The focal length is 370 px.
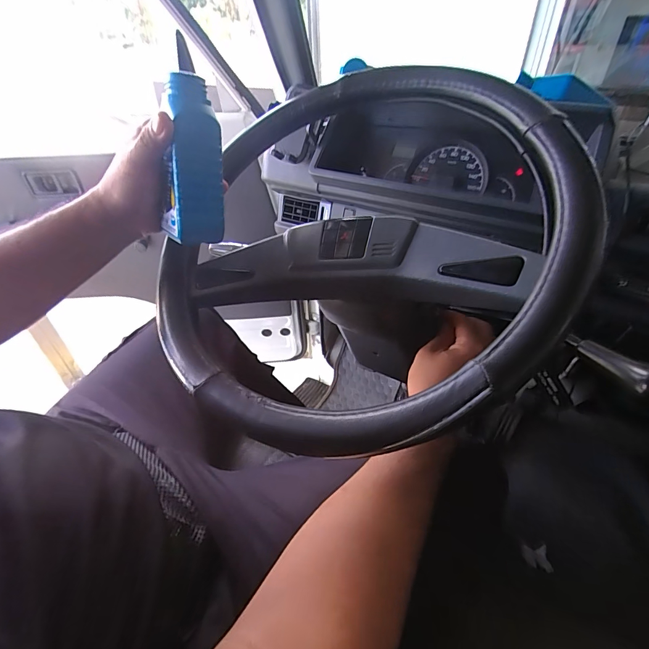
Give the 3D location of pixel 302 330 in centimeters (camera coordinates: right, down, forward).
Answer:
(-7.4, 2.0, 123.7)

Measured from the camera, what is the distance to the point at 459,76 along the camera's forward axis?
37.7 centimetres

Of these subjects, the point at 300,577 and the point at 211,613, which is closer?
the point at 300,577

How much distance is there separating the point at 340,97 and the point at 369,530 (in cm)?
43.1

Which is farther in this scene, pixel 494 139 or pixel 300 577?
pixel 494 139

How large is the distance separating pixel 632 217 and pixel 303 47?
552 mm

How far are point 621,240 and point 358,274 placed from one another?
1.109 ft

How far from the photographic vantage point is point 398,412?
0.253 metres

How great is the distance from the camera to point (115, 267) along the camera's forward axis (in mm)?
1006

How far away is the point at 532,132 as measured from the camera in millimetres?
312

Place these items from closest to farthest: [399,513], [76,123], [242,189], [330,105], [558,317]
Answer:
[558,317], [399,513], [330,105], [242,189], [76,123]

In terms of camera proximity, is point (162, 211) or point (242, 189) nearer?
point (162, 211)

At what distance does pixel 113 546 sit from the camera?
25.1cm

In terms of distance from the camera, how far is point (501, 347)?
0.816 ft

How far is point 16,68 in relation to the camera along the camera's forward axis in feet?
3.607

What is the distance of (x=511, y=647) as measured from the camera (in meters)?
0.368

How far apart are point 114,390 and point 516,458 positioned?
829 mm

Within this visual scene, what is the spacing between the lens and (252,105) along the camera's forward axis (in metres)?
0.825

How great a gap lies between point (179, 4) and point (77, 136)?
798 mm

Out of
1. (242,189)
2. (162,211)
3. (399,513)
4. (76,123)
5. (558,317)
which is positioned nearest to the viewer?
(558,317)

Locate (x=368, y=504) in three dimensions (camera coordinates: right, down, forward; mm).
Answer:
(34, 138, 280)

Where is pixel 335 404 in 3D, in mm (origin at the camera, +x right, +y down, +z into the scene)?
(34, 241, 1102)

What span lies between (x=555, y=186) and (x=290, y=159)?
41.6cm
